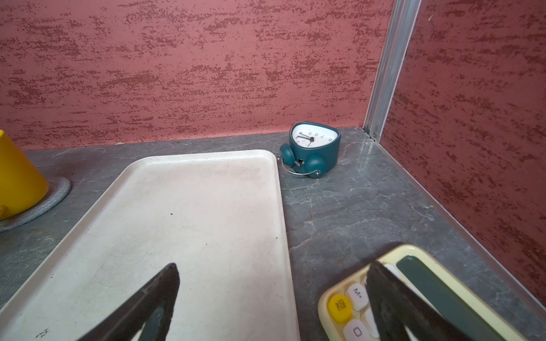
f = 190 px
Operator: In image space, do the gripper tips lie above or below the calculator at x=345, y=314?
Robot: Above.
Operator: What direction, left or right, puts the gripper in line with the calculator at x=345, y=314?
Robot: Right.
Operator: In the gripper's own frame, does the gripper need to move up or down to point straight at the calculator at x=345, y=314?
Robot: Down.
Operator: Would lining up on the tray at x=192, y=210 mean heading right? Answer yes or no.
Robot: No.
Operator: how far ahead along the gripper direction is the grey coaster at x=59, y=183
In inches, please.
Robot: 9 in.
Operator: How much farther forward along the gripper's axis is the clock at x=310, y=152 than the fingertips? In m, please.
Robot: 0.21 m.
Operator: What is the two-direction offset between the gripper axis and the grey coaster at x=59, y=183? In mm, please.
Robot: Left: 356 mm, down: 87 mm.
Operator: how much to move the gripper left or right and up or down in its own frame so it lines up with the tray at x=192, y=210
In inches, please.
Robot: Left: 4 in, down: 4 in.
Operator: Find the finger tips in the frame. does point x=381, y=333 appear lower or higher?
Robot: Lower.
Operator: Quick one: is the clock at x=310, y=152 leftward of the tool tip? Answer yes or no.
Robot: No.
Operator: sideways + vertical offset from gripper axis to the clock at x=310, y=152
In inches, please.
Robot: Right: 3 in, down: 1 in.
